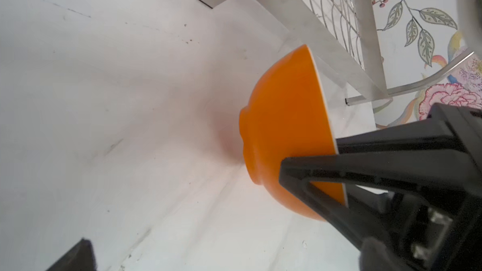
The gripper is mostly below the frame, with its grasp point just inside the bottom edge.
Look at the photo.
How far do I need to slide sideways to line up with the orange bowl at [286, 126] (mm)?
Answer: right: 34 mm
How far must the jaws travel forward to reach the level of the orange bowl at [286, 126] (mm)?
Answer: approx. 70 mm
